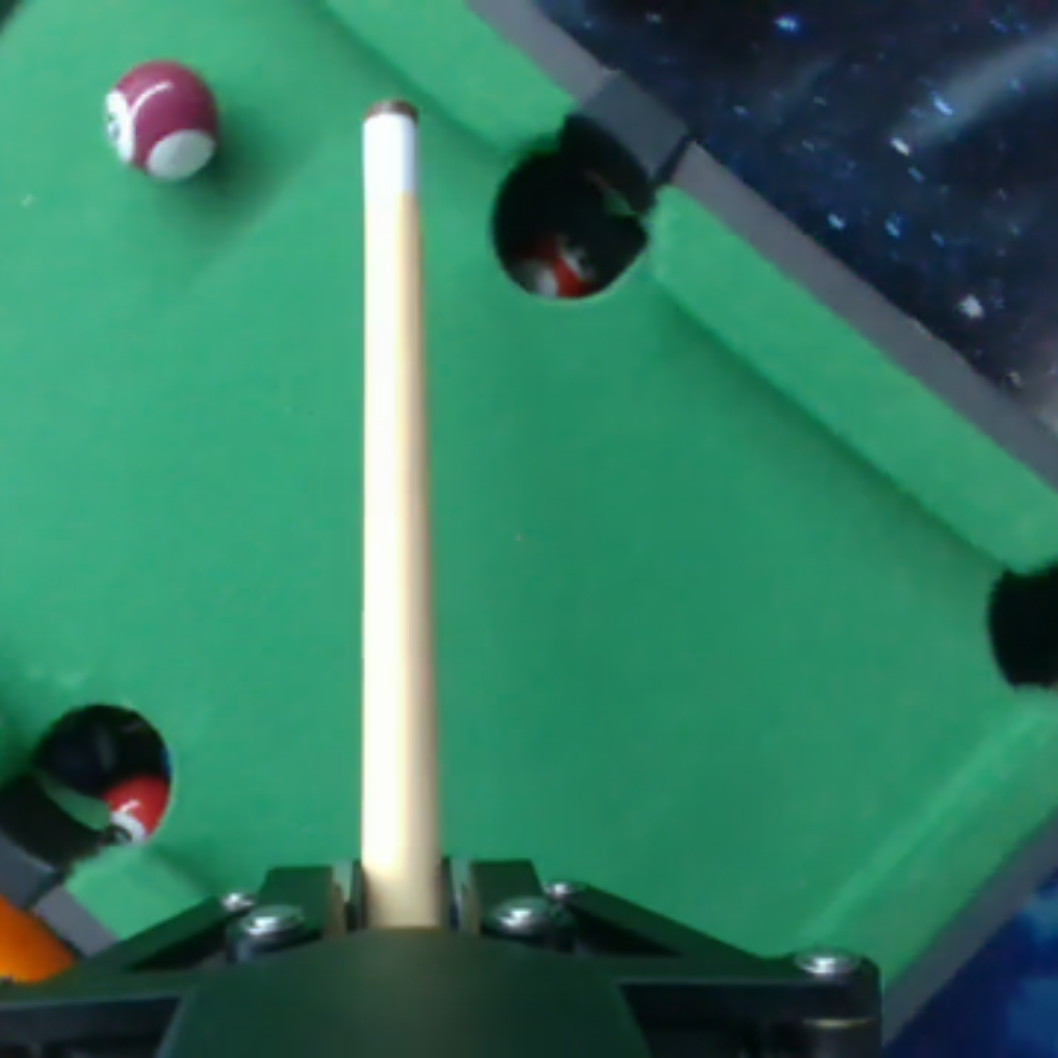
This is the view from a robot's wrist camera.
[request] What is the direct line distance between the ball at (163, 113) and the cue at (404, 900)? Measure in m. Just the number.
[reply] 0.192
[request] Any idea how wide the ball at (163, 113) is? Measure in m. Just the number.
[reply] 0.023
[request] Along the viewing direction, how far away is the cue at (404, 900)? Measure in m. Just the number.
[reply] 0.160
